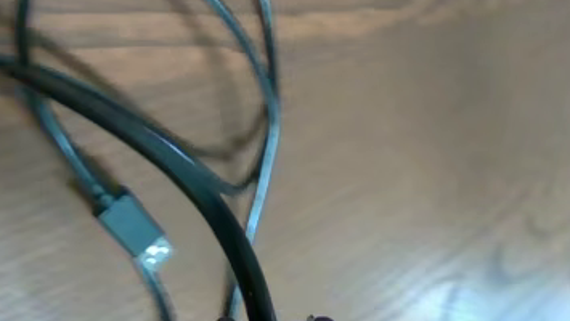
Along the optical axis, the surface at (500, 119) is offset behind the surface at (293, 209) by 0.17 metres.
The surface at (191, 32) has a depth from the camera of 0.24 metres.
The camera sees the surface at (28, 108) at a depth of 0.19 metres.
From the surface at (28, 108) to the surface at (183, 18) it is 0.08 metres.
